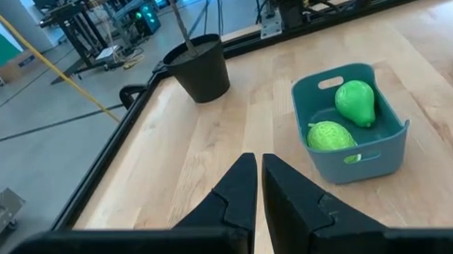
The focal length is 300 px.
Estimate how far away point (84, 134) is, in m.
2.723
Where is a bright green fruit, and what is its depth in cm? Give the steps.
Location: (354, 98)
Edges: (353, 80), (355, 123)
Apparent size = √((355 - 353)² + (123 - 80)²) = 43 px
Real size ≈ 5.4 cm
Depth = focal length × real size / apparent size = 300 × 5.4 / 43 = 37.7 cm
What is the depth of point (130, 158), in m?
0.535
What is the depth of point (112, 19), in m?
4.272
